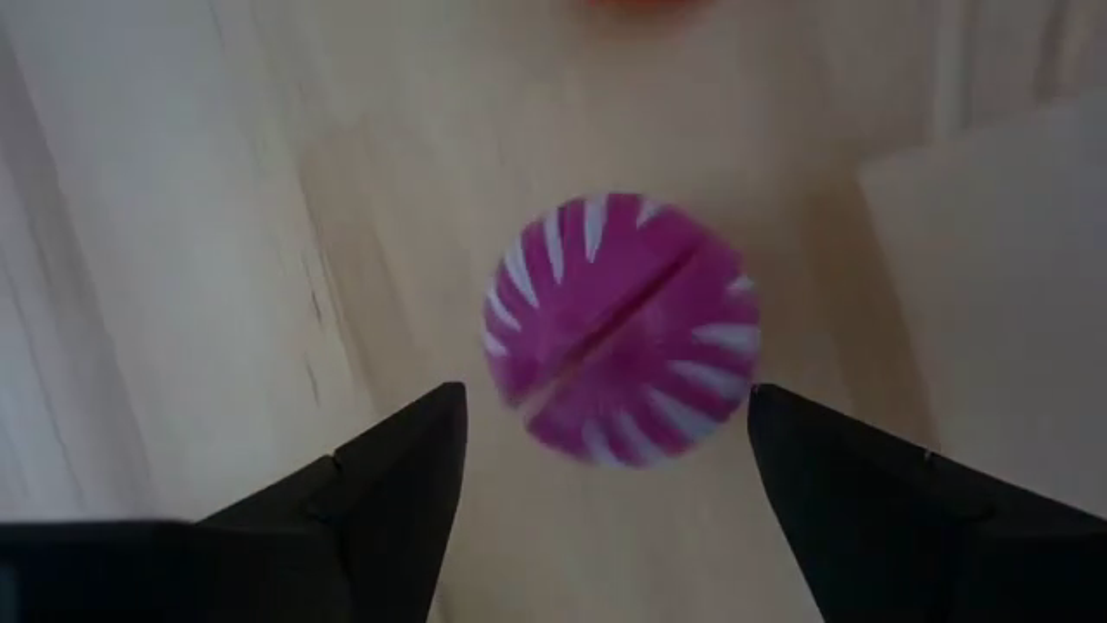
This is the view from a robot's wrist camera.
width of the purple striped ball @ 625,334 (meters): 0.050
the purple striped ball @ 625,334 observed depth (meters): 0.096
